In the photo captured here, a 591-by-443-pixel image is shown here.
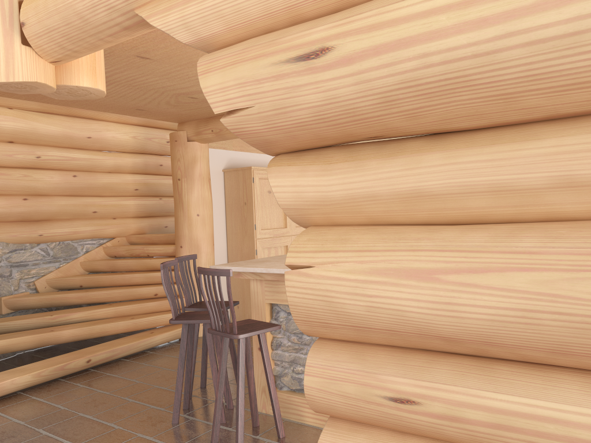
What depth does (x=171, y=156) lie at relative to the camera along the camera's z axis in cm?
733

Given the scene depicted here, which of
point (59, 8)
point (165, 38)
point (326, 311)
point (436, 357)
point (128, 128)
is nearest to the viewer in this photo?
point (436, 357)

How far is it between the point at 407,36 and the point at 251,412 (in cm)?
328

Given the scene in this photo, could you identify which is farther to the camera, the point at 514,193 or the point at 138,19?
the point at 138,19

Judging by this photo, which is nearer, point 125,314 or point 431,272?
point 431,272

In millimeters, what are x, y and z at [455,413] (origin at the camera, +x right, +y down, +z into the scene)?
(513, 616, 1644)

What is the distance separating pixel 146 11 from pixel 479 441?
2394 mm

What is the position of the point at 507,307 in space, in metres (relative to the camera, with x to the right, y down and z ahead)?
(0.63, 0.25, 1.51)

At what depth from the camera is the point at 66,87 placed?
361cm

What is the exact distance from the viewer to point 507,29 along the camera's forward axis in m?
1.45

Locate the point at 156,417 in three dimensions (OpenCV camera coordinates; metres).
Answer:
(-1.18, 1.67, 4.34)

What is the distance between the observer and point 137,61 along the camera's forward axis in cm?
437

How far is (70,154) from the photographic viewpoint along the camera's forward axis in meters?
7.19

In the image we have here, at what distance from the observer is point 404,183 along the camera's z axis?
5.93 ft

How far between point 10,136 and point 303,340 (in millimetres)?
4888

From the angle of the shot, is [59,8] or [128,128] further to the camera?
[128,128]

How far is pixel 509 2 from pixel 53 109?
6912mm

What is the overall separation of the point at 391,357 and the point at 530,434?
0.50 meters

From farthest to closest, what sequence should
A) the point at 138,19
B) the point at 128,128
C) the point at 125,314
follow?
the point at 128,128
the point at 125,314
the point at 138,19

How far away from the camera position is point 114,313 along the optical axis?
666 centimetres

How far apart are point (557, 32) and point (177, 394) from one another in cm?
382

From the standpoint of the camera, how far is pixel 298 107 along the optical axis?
6.33 feet

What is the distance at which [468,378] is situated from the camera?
1.66 m
